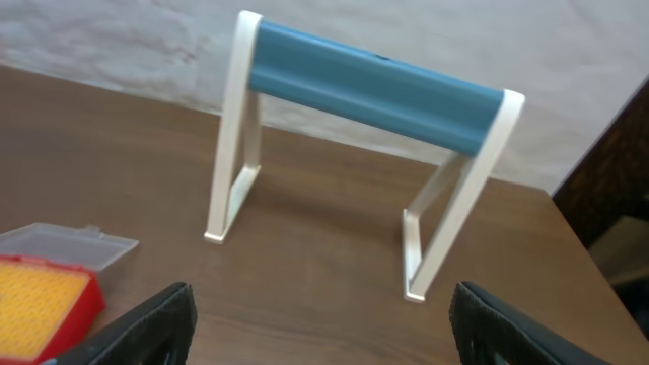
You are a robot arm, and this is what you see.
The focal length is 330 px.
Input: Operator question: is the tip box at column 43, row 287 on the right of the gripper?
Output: nope
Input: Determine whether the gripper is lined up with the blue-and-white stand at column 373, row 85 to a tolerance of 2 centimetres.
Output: nope
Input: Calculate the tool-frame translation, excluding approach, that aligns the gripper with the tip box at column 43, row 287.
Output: left: 26.4 centimetres; down: 15.4 centimetres
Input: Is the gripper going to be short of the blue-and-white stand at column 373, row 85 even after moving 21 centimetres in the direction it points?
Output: yep
